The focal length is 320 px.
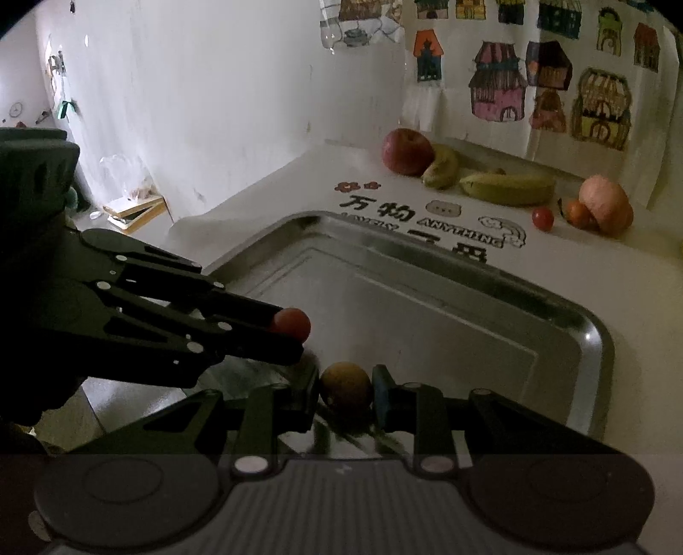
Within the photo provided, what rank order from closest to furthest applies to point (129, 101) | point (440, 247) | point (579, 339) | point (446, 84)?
point (579, 339), point (440, 247), point (446, 84), point (129, 101)

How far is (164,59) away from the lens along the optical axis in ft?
1.975

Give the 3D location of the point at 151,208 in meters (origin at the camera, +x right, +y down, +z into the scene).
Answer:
(-0.827, -0.380, 1.136)

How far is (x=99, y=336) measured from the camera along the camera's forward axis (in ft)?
0.293

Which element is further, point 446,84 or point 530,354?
point 446,84

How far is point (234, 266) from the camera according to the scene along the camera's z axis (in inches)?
10.49

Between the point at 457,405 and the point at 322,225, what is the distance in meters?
0.247

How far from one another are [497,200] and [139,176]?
4.667ft

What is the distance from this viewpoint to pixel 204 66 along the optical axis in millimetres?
556

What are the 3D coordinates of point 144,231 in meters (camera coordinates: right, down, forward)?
(-0.885, -0.292, 1.175)

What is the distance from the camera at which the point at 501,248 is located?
26.4 centimetres

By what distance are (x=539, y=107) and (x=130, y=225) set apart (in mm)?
1394

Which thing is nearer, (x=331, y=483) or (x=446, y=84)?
(x=331, y=483)

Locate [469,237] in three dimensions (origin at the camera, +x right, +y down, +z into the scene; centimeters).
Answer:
(12.0, -5.8, 28.1)

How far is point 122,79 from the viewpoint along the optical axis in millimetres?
777

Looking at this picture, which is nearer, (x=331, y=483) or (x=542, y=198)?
(x=331, y=483)

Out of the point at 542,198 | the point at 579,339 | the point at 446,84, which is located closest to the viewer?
the point at 579,339

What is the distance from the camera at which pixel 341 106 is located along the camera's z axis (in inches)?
18.20

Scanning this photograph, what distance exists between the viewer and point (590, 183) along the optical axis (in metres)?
0.253

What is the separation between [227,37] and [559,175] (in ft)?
2.224

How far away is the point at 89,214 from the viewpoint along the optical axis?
243.8 cm

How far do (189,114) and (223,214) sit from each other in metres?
0.598

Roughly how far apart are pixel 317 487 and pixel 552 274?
0.267 meters
